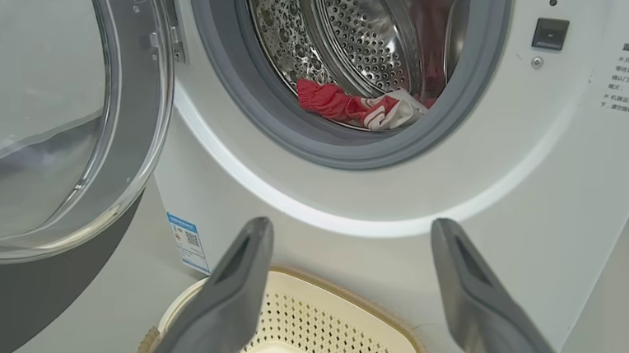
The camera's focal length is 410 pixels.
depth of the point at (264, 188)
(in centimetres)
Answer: Roughly 50.6 cm from the viewpoint.
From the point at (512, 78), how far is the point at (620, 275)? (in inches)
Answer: roughly 24.1 in
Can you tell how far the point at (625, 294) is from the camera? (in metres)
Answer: About 0.649 m.
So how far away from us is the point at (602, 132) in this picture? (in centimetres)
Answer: Approximately 28.4 cm.
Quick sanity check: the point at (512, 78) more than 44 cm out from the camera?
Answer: no
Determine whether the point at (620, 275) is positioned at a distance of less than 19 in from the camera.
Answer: no
